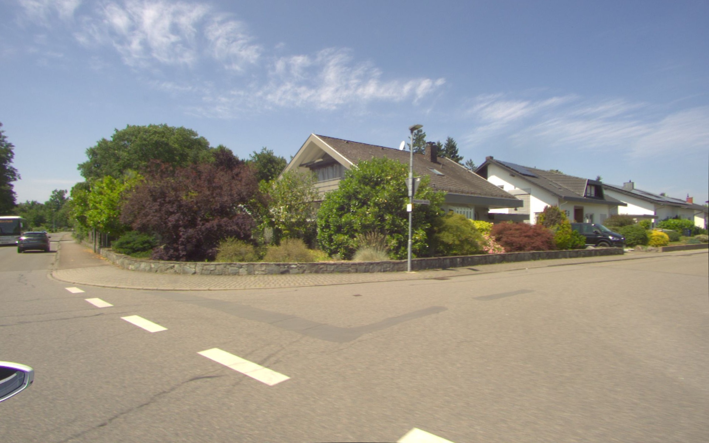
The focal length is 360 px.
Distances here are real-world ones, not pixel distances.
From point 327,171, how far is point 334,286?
15663 millimetres

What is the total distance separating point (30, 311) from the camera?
23.1 ft

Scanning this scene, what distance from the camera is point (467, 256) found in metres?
15.1

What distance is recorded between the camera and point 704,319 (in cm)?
627

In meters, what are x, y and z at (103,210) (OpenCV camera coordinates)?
(-13.61, -0.91, 19.64)

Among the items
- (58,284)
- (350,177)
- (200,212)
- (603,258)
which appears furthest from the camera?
(603,258)

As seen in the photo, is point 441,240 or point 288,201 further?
point 288,201

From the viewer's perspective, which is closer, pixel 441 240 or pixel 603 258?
pixel 441 240

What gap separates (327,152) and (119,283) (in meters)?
14.0

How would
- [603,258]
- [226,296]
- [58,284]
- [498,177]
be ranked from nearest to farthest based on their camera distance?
[226,296], [58,284], [603,258], [498,177]

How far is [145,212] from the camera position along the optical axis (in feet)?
46.8

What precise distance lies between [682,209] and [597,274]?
5072 cm

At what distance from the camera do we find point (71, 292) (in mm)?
9397

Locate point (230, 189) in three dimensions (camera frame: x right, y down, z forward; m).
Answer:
(-5.29, -1.59, 15.44)

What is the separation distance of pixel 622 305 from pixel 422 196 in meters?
8.90

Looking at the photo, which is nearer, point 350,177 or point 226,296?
point 226,296

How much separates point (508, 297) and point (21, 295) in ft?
38.2

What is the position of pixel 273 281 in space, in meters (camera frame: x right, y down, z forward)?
(-2.50, 1.57, 11.17)

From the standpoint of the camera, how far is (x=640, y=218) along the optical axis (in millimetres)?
38654

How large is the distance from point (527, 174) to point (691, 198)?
161ft

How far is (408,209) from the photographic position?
1514 cm

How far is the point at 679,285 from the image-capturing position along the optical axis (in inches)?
409

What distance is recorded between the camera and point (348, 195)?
16396 mm
